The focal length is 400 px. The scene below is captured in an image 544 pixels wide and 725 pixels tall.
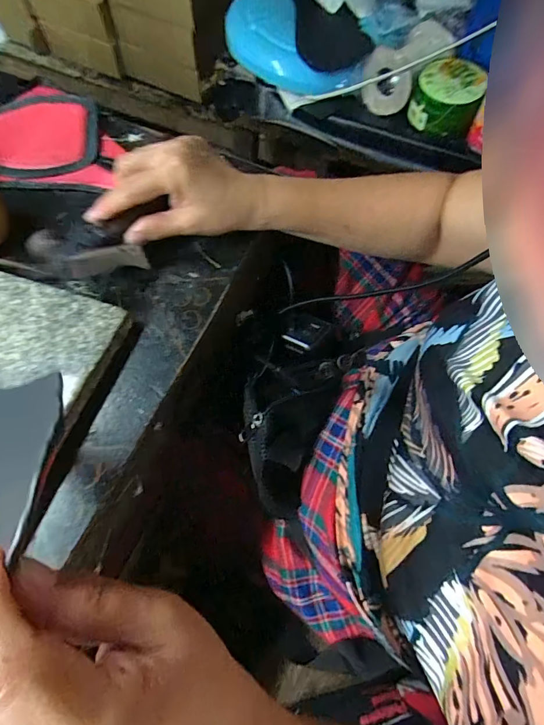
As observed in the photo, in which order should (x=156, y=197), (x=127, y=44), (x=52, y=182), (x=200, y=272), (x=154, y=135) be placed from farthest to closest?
(x=127, y=44), (x=154, y=135), (x=52, y=182), (x=200, y=272), (x=156, y=197)

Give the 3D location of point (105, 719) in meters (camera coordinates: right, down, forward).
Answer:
(-0.045, 0.097, 0.109)

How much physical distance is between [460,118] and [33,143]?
559 millimetres

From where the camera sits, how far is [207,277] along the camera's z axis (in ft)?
1.195

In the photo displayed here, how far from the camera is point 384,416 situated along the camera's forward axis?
0.339 m

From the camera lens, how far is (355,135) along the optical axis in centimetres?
64.9

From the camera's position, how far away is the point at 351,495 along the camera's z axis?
333 mm

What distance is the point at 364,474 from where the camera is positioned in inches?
12.84

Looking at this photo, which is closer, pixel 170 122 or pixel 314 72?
pixel 314 72

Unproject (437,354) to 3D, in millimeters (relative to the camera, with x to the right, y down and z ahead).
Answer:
(115, -5, 279)

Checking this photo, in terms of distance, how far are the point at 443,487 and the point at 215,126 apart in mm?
984

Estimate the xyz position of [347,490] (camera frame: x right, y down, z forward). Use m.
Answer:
(0.064, 0.108, 0.339)

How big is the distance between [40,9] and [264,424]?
3.675ft

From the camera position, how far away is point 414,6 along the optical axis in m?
0.635

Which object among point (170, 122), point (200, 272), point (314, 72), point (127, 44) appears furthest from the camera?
point (170, 122)

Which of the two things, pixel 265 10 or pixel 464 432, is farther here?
pixel 265 10

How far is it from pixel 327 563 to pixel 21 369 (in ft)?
0.954

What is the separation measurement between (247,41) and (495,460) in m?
0.718

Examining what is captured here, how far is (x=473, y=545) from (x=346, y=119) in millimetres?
649

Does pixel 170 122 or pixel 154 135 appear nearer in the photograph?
pixel 154 135

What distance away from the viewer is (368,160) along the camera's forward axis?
66.5 cm

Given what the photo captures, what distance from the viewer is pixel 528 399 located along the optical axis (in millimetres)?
223

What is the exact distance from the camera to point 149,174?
31.3 centimetres
